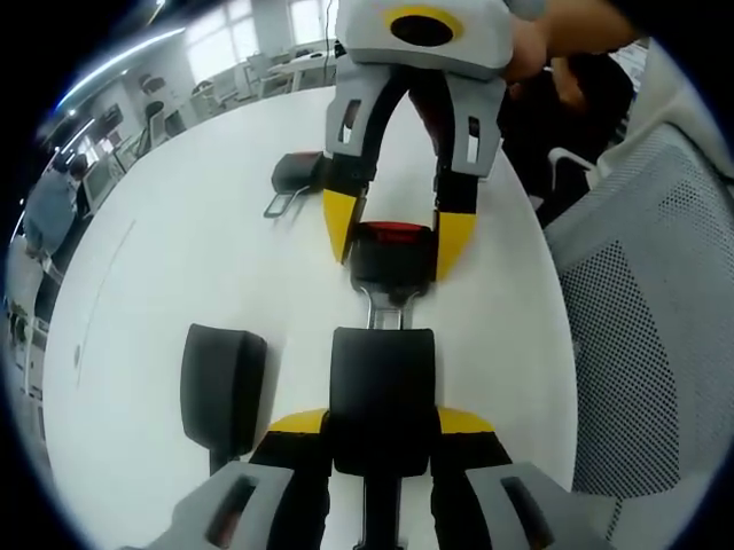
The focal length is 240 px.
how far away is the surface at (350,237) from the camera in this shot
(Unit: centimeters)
15
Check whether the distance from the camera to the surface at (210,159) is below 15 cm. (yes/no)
no
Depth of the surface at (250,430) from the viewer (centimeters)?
11
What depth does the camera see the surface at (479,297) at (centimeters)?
15
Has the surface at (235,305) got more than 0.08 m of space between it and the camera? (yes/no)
yes
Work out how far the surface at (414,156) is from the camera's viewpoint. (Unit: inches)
9
